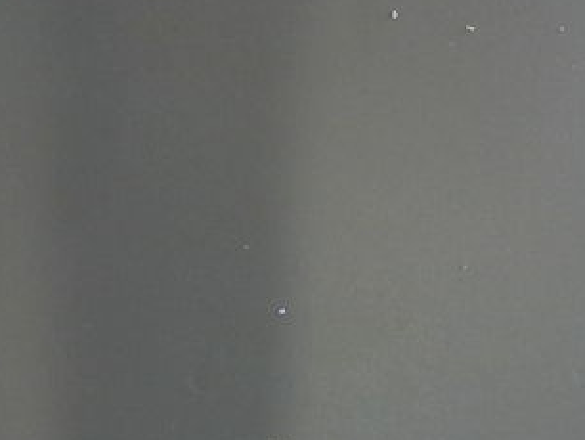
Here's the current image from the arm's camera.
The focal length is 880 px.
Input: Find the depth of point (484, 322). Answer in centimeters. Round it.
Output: That's 34 cm.
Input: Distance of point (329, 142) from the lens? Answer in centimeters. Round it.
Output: About 33 cm from the camera.
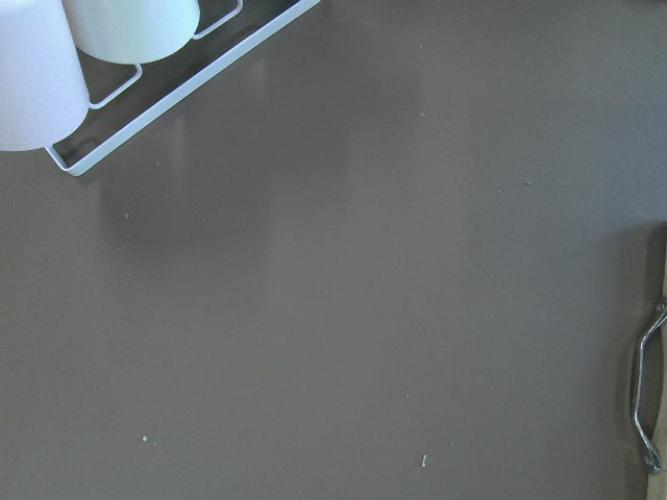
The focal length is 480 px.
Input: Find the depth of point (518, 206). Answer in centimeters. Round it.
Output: That's 35 cm.
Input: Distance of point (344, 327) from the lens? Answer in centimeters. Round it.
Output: About 33 cm from the camera.
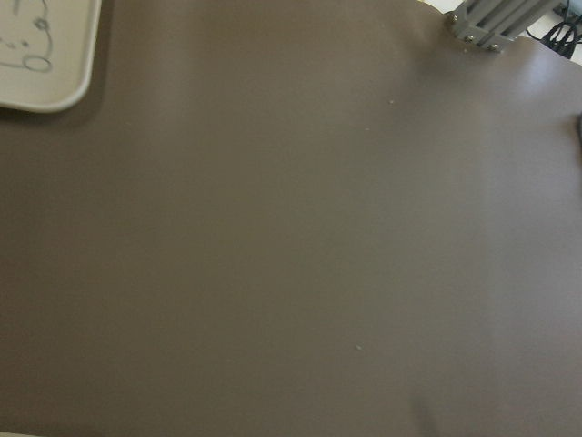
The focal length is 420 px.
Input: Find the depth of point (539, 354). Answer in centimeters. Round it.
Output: That's 41 cm.
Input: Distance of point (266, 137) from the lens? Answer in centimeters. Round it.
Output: About 36 cm from the camera.
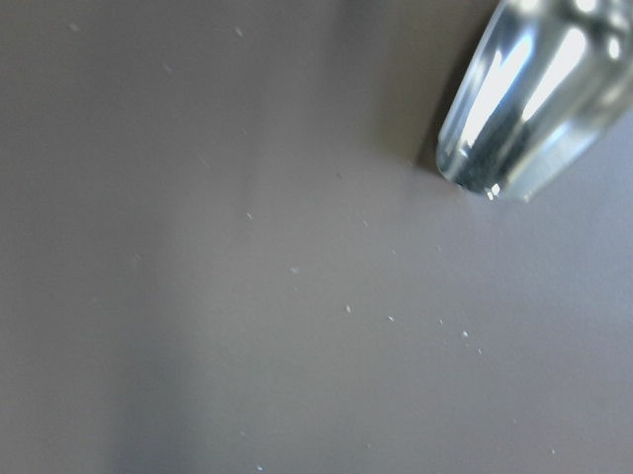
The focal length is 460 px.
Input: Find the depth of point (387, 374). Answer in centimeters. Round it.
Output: That's 30 cm.
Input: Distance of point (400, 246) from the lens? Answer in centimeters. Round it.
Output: About 28 cm from the camera.
